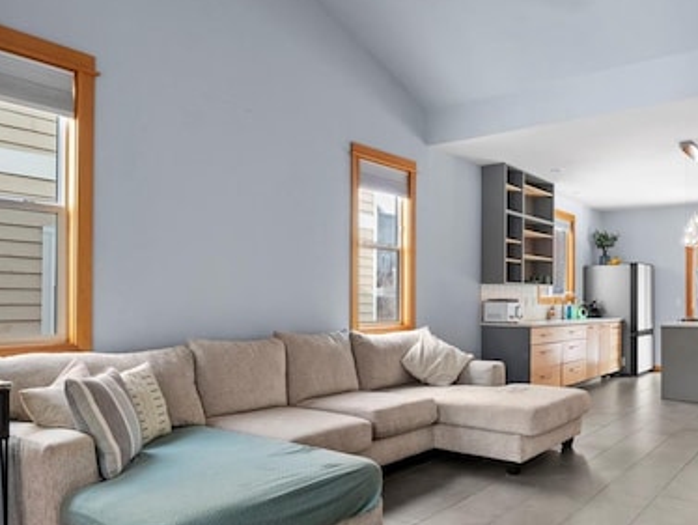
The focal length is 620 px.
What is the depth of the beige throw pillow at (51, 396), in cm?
254.7
